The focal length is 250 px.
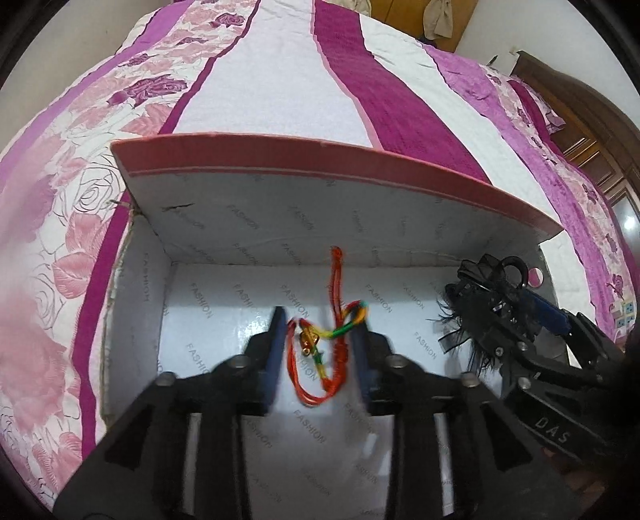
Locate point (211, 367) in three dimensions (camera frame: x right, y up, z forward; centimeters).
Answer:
(-5.1, -5.5, 10.4)

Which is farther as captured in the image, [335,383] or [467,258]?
[467,258]

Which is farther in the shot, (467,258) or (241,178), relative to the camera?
(467,258)

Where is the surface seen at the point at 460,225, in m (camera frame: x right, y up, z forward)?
(0.080, 0.016, 0.120)

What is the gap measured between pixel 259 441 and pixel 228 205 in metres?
0.109

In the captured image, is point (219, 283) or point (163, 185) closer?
point (163, 185)

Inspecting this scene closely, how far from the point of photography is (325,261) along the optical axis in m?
0.144

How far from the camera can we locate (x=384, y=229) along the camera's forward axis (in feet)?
0.396

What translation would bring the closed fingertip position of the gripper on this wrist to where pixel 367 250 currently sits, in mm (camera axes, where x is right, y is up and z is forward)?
(29, 37, 8)

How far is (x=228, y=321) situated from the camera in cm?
11.8

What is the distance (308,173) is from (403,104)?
35.4 cm

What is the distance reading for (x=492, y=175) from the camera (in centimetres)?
28.2

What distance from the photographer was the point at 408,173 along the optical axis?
0.279 ft

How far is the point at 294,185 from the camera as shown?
0.087 metres

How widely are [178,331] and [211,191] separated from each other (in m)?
0.076

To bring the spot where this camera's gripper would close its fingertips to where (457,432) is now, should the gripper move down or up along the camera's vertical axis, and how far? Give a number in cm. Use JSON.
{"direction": "down", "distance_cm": 1.7}

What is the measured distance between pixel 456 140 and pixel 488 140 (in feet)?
0.512

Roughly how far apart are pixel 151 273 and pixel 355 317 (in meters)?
0.103

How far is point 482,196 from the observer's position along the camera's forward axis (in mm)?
97

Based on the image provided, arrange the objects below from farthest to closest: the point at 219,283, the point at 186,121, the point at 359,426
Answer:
the point at 186,121
the point at 219,283
the point at 359,426

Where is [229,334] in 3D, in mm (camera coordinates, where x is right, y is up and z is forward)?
(-44, -41, 115)

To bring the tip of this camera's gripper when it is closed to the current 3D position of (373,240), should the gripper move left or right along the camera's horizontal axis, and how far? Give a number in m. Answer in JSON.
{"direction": "right", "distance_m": 0.031}

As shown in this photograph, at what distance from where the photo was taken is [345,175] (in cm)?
8.4

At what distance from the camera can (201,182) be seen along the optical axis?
0.254 feet

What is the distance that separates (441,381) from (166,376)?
95 mm

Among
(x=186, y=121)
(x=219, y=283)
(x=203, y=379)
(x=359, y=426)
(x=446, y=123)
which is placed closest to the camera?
(x=203, y=379)

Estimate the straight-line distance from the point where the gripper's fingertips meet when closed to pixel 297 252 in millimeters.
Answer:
38
